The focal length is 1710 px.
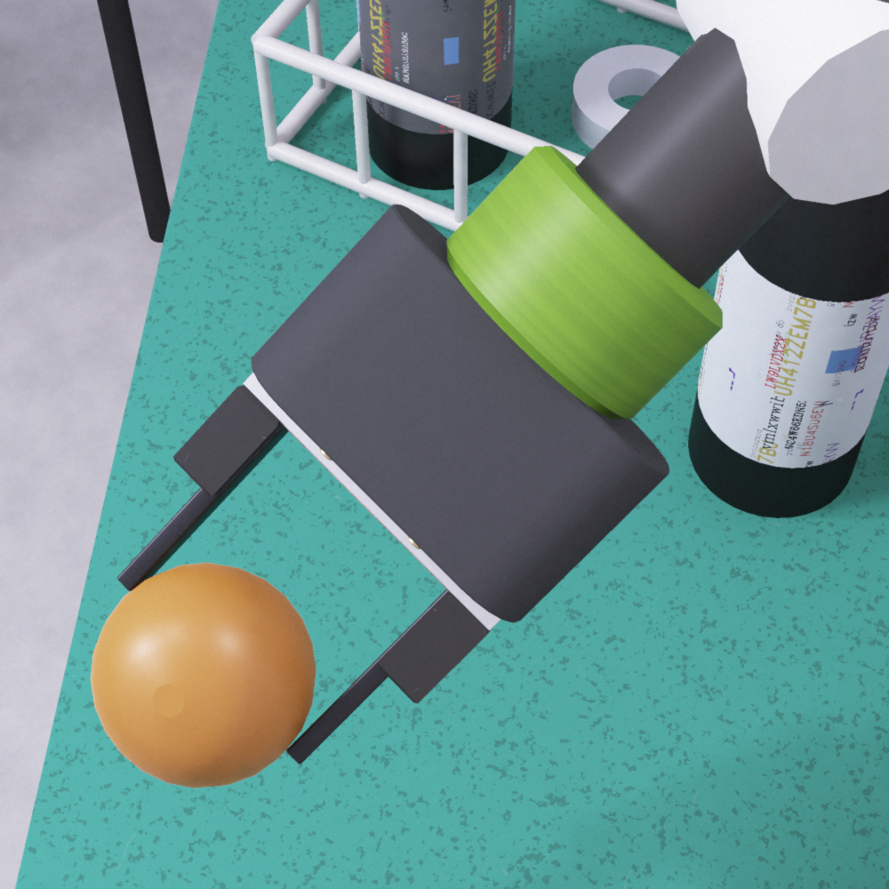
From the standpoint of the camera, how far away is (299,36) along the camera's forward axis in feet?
3.10

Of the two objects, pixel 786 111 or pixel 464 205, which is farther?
pixel 464 205

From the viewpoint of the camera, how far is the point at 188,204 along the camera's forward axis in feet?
2.87

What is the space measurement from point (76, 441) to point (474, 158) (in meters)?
0.91

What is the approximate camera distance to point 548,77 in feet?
3.04

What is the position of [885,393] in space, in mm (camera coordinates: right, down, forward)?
(207, -24, 802)

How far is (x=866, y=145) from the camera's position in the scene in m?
0.43

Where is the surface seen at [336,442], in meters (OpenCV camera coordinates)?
(-0.029, -0.001, 0.459)

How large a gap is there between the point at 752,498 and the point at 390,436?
0.34 meters

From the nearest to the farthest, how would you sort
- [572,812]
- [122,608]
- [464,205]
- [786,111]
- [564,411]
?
[786,111] < [564,411] < [122,608] < [572,812] < [464,205]

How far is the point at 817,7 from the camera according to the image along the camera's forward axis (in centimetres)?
41.1

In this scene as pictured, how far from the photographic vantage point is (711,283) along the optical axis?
2.761ft

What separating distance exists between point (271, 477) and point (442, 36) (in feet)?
0.72

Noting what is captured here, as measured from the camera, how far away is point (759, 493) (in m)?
0.75

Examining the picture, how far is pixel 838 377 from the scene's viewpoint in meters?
0.68

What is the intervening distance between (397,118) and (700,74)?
0.43 metres

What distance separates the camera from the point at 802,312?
2.127 ft

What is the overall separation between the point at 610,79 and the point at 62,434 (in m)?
0.94

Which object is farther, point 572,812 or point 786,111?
point 572,812

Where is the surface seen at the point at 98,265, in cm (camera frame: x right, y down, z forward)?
(-36.8, -19.0, 181.7)

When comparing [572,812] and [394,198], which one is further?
[394,198]

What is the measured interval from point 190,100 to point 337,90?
3.555 ft

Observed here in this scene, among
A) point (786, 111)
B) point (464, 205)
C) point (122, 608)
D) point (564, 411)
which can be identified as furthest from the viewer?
point (464, 205)
